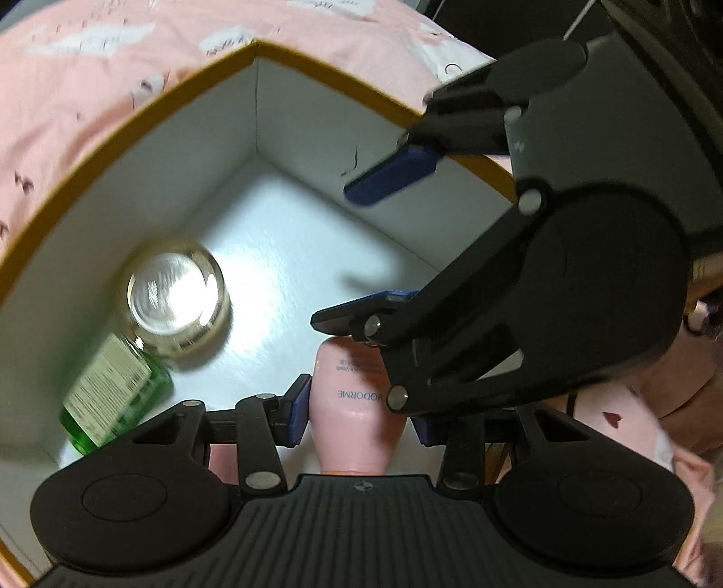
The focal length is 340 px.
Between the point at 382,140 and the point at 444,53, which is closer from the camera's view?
the point at 382,140

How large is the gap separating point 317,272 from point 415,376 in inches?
5.95

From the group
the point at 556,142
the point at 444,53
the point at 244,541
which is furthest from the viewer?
the point at 444,53

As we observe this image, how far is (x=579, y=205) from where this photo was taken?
0.213 feet

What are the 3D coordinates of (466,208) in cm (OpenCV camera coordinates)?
(6.0, -5.5, 18.7)

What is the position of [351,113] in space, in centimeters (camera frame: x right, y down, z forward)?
(-0.7, -10.8, 17.2)

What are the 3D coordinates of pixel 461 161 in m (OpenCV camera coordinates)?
(0.051, -0.074, 0.161)

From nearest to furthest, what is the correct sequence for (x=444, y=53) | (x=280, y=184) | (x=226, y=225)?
(x=226, y=225) < (x=280, y=184) < (x=444, y=53)

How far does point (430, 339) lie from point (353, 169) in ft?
0.507

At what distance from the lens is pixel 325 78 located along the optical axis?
0.158 meters

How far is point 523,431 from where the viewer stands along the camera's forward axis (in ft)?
0.251

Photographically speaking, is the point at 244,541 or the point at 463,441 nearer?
the point at 244,541

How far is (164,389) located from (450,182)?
0.203 metres

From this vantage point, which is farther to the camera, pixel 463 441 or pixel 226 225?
pixel 226 225

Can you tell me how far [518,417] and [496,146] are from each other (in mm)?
97

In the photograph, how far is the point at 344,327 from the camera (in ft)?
0.409

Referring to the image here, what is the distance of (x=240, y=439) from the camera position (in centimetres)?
7.7

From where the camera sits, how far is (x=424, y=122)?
129mm

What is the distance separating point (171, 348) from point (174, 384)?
28mm

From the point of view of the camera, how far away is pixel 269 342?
20.3 cm

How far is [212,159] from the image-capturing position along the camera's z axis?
0.195 metres

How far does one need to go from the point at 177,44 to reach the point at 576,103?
0.537 meters

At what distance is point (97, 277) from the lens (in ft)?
0.485
